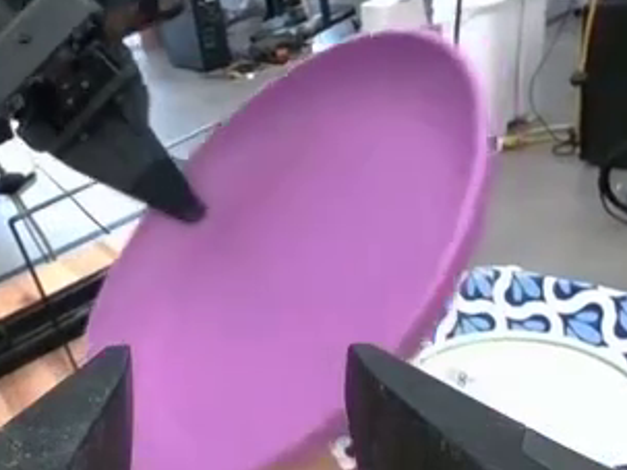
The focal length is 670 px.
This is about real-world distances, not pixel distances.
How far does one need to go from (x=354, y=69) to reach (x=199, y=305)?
122 mm

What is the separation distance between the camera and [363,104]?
29.1 cm

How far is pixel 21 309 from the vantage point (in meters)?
0.665

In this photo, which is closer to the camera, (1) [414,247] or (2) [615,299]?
(1) [414,247]

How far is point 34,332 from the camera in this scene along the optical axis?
2.067ft

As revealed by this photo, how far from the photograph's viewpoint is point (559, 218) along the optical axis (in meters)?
2.274

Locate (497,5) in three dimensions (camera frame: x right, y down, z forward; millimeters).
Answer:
(643, -826, 2599)

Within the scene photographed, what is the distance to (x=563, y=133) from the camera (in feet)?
9.005

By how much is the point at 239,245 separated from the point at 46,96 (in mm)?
110

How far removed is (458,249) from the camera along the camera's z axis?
19.5cm

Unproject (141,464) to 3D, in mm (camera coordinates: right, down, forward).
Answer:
(-61, 82, 230)

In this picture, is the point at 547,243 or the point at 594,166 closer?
the point at 547,243

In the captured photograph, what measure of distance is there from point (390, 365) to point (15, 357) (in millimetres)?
597

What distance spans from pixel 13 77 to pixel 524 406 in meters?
0.333

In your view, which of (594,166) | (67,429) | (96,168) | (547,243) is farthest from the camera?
(594,166)

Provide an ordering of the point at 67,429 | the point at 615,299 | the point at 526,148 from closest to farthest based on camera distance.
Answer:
the point at 67,429, the point at 615,299, the point at 526,148

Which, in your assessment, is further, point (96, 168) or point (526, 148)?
point (526, 148)

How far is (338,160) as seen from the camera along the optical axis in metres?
0.288

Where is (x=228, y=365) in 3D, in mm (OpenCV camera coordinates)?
(-33, 50, 253)

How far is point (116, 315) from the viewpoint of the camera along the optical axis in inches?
12.43

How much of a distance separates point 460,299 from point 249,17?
506.1 cm

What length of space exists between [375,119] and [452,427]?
0.213 meters

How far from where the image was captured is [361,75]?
0.960ft
